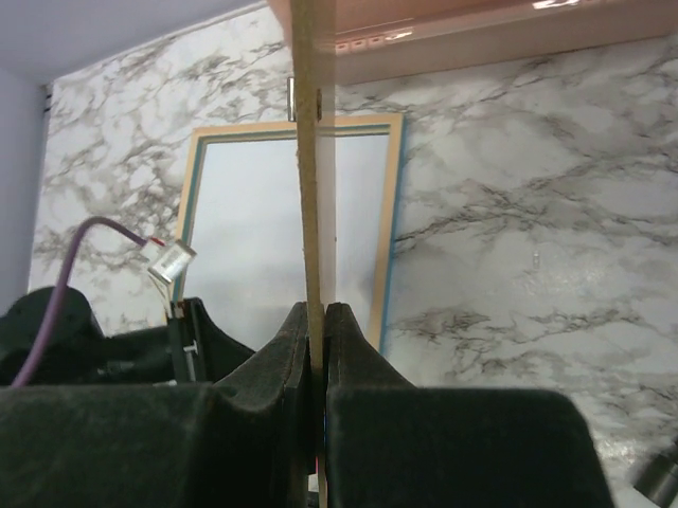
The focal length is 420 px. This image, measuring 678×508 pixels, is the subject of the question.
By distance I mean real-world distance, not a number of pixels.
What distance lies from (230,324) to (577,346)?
433 millimetres

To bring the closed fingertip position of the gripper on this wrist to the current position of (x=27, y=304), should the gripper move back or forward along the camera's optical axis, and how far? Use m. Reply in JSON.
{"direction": "forward", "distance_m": 0.171}

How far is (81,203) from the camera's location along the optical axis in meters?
0.750

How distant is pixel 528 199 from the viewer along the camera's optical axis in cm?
46.6

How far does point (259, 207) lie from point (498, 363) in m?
0.376

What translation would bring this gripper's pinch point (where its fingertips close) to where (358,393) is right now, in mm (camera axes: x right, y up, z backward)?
(7, 9, 115)

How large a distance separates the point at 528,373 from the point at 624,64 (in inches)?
13.88

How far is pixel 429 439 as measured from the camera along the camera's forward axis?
3.1cm

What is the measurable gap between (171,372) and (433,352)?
28.2 cm

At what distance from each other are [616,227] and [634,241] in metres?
0.022

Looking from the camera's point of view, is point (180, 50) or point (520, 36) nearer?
point (520, 36)

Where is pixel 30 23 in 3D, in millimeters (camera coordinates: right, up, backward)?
(-537, 401, -709)

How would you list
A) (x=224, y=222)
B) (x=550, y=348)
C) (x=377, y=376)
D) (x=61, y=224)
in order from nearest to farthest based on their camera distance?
(x=377, y=376), (x=550, y=348), (x=224, y=222), (x=61, y=224)

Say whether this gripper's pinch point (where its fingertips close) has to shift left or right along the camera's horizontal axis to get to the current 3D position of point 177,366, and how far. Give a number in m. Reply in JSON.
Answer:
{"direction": "left", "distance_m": 0.146}

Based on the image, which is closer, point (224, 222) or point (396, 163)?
point (396, 163)

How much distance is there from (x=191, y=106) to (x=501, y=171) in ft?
1.646

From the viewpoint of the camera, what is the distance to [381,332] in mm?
505

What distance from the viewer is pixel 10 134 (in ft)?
2.680

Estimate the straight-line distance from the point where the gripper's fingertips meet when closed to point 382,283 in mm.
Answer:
369

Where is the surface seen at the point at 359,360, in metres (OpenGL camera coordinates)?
(0.004, -0.023, -0.090)

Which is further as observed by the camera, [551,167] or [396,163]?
[396,163]

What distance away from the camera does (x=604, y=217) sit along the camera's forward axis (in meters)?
0.434

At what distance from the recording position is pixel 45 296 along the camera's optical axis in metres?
0.327

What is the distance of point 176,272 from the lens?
15.55 inches

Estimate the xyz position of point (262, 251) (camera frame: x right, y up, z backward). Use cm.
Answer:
(-11.2, 0.7, -58.7)

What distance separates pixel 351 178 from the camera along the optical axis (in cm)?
55.2

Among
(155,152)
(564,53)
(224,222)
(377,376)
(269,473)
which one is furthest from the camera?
(155,152)
